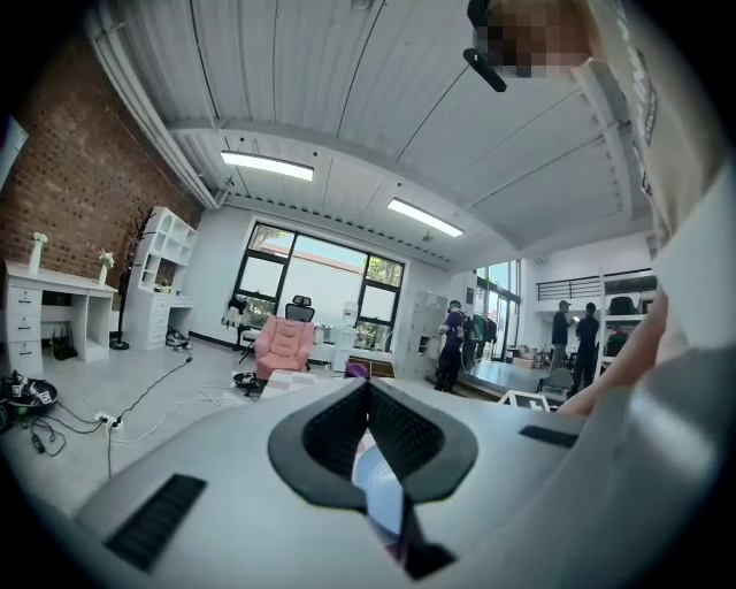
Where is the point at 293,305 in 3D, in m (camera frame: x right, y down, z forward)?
(-1.289, 0.206, 2.934)

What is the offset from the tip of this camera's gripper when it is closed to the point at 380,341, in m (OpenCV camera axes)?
(0.306, 1.056, 3.861)

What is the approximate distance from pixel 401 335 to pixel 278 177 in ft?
12.074

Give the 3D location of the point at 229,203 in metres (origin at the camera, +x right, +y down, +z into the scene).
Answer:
(-2.754, -1.827, 2.709)

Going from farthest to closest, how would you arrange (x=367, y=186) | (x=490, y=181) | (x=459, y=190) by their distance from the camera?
1. (x=367, y=186)
2. (x=459, y=190)
3. (x=490, y=181)

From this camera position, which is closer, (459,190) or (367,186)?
(459,190)

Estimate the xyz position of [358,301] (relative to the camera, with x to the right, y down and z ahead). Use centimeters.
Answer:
(-19.1, 18.5, 389.3)

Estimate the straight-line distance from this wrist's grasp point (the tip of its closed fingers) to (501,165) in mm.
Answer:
2445

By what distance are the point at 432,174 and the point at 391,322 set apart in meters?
3.165

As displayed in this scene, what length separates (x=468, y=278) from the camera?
14.953 feet

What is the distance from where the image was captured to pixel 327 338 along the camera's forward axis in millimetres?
3612

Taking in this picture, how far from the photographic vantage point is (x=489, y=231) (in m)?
2.347

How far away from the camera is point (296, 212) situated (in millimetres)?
3171

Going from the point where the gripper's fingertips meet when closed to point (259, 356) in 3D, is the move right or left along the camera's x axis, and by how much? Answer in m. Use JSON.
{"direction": "left", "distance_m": 1.123}

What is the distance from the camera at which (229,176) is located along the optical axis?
7.206 feet

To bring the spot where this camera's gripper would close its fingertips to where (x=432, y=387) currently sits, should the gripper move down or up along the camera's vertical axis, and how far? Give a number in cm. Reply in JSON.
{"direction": "down", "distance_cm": 174.8}

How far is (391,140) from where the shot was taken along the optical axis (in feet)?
4.890

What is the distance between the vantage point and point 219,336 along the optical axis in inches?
103.47

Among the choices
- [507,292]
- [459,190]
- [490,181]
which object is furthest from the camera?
[507,292]

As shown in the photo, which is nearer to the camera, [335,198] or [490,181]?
[490,181]

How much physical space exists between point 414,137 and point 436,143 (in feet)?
0.773

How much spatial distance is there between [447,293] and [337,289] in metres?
2.826

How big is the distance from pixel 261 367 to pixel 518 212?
3.855 m

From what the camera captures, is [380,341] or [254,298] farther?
[380,341]

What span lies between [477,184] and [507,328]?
4.782 meters

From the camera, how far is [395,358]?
352.8 cm

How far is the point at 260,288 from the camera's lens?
10.586 ft
